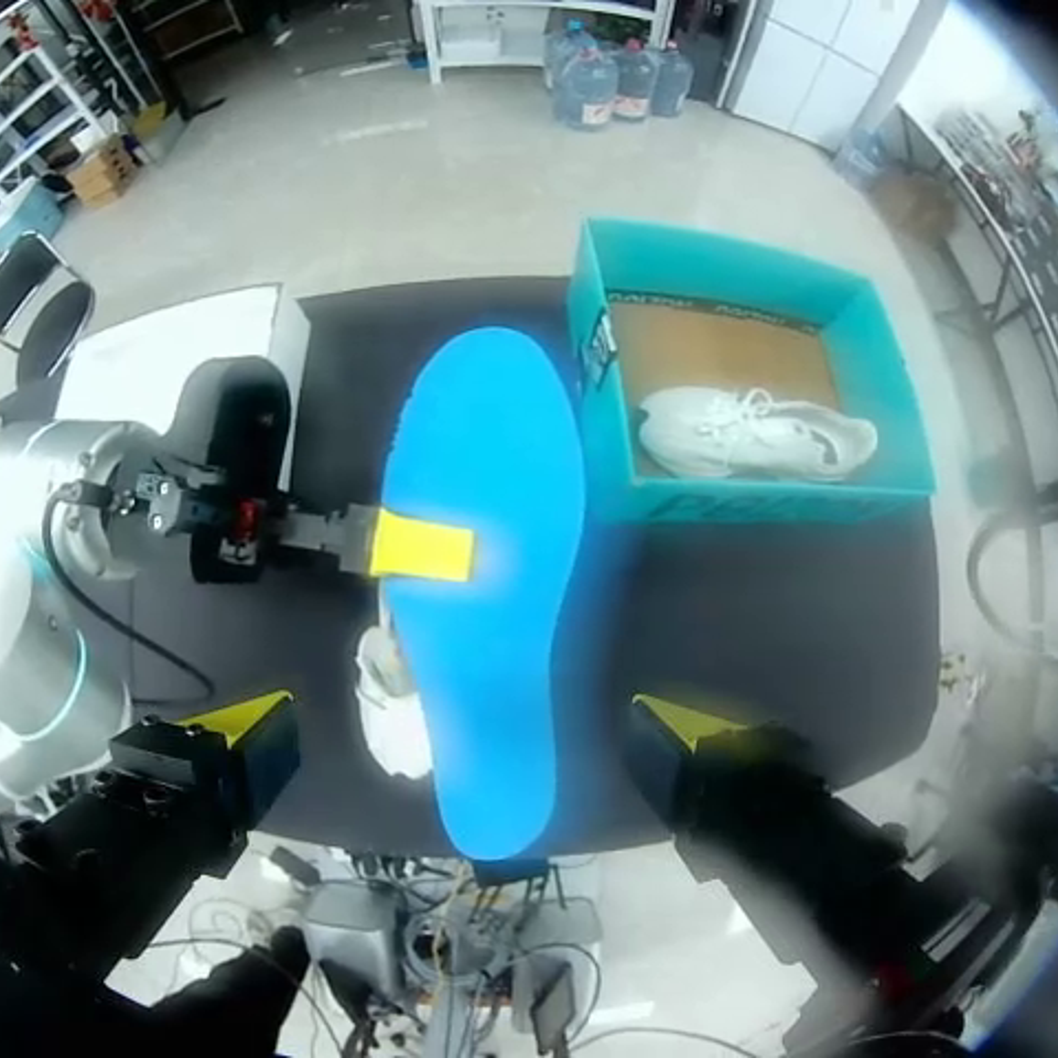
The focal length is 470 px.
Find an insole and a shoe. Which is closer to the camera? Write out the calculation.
Insole: pixel (486, 457), depth ≈ 19.6 cm
Shoe: pixel (699, 430), depth ≈ 41.5 cm
Compare the depths: 19.6 < 41.5
Closer to the camera: insole
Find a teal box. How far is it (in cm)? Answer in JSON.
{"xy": [627, 258], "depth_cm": 43.3}
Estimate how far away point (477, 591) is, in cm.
19.2
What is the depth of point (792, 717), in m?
0.442
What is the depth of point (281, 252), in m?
1.459
